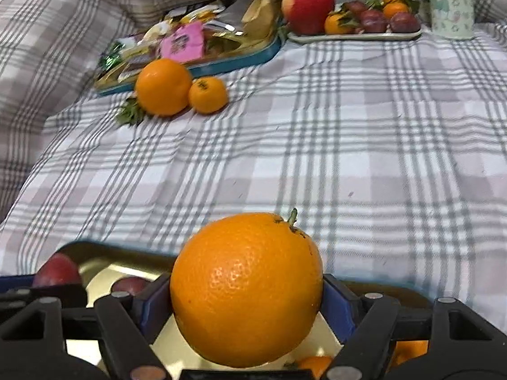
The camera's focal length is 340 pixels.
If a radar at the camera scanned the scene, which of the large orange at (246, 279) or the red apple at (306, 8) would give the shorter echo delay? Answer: the large orange
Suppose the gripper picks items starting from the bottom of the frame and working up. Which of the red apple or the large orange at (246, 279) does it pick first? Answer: the large orange
